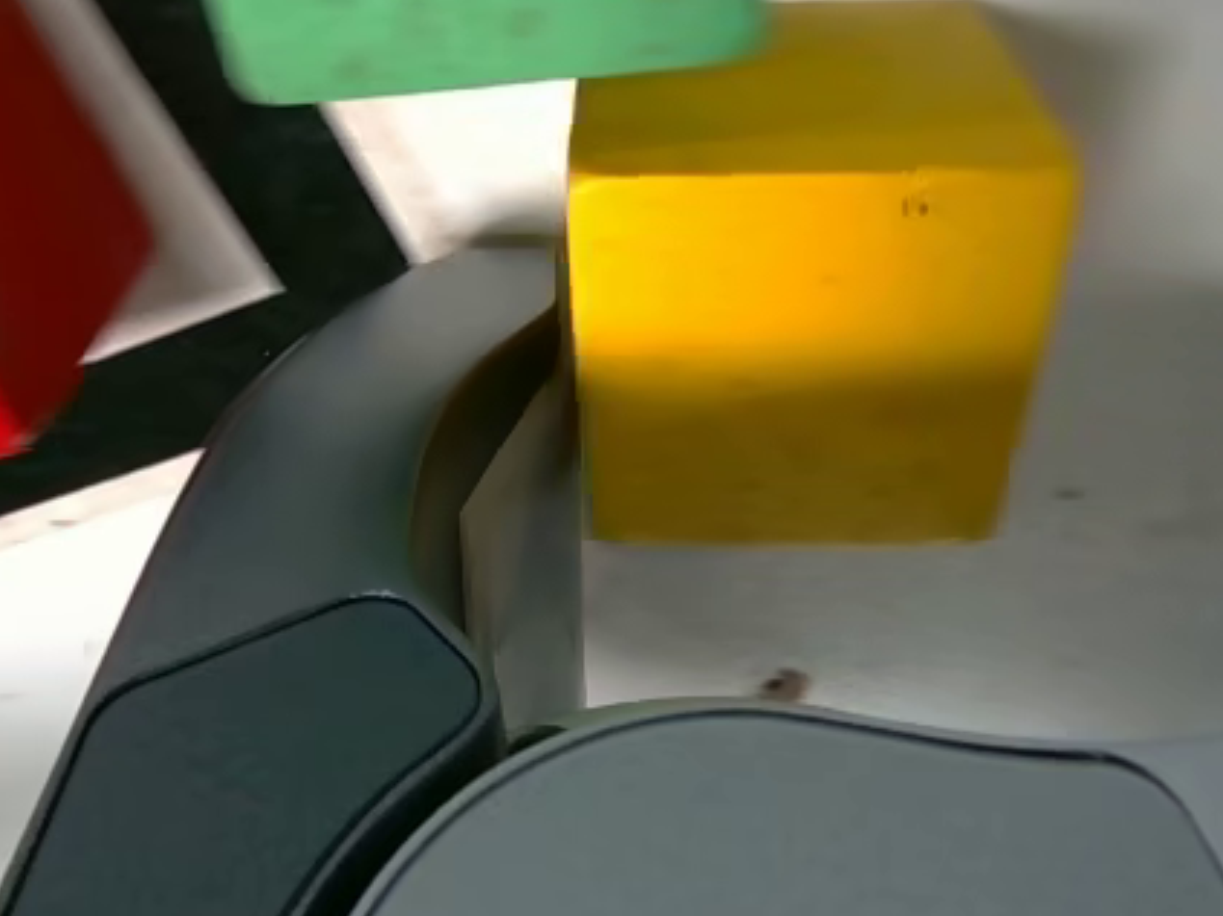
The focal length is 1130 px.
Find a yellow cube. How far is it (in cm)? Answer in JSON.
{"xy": [825, 221], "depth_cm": 8.5}
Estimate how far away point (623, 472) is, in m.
0.101
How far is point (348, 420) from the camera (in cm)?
9.2
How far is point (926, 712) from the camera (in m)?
0.187
